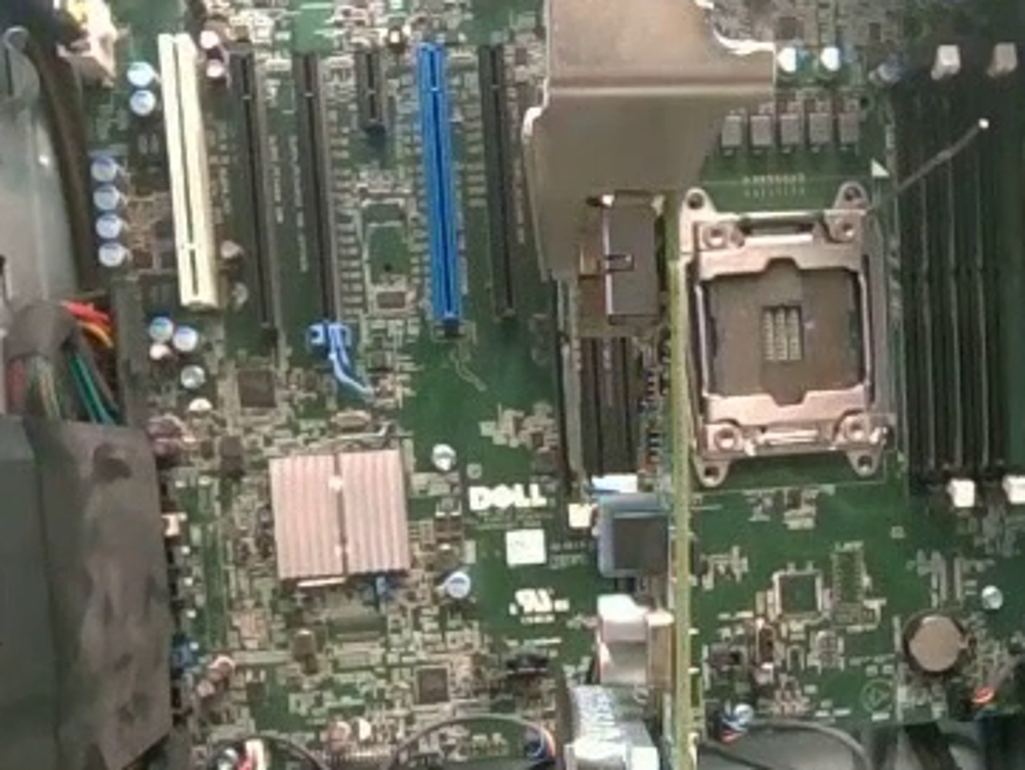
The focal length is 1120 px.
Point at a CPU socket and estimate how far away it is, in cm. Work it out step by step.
Location: (785, 287)
Edge pixels: (781, 213), (795, 454)
Size in pixels = √((795 - 781)² + (454 - 213)²) = 241 px
Physical size ≈ 8.3 cm
Depth = focal length × physical size / size in pixels = 1120 × 8.3 / 241 = 38.6 cm
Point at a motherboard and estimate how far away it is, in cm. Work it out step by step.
Location: (414, 434)
Edge pixels: (126, 344), (1017, 294)
Size in pixels = √((1017 - 126)² + (344 - 294)²) = 892 px
Physical size ≈ 30.7 cm
Depth = focal length × physical size / size in pixels = 1120 × 30.7 / 892 = 38.5 cm
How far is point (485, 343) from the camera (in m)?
0.383
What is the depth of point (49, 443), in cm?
27.6
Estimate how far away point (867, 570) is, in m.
0.403
